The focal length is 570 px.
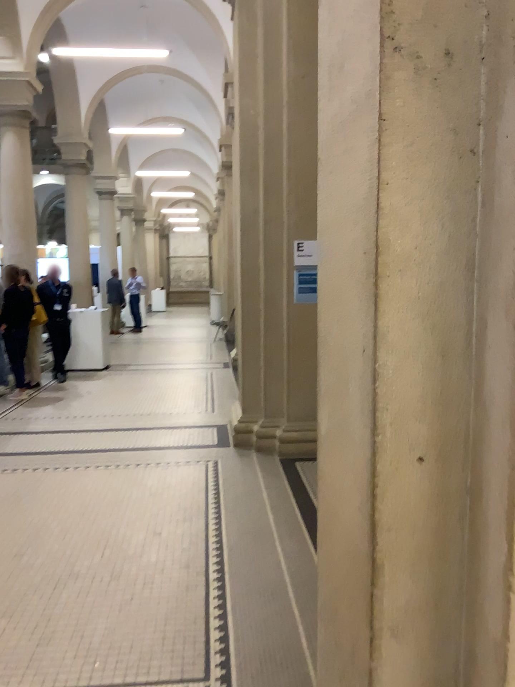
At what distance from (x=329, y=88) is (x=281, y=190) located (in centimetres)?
345

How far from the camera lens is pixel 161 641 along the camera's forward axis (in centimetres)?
239

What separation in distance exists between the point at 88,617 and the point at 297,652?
3.13ft

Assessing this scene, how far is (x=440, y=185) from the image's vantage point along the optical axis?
1.02m

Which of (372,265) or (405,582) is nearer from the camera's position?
(372,265)

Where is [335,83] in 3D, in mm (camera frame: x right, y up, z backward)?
(174, 584, -1296)

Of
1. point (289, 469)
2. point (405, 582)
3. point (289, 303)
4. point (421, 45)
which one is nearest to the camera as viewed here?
point (421, 45)

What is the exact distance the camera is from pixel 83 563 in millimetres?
3057

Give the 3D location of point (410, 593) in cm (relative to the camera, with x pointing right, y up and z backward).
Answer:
(29, -48, -110)

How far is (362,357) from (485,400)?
0.23 meters

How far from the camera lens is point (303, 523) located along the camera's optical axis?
3533 millimetres

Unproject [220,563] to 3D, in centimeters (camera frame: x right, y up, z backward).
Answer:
(-21, -118, -305)

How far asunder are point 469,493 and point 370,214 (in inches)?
21.7

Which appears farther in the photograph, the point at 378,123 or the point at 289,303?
the point at 289,303

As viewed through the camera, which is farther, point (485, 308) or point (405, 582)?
point (405, 582)

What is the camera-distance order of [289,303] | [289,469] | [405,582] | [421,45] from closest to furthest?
1. [421,45]
2. [405,582]
3. [289,469]
4. [289,303]

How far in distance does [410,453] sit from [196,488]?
325cm

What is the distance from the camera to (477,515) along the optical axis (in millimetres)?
1031

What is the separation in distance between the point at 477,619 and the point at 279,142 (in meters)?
4.37

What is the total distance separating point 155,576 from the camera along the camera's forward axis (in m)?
2.91

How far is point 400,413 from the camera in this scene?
1057mm

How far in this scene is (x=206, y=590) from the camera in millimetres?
2783

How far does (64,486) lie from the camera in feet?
14.0
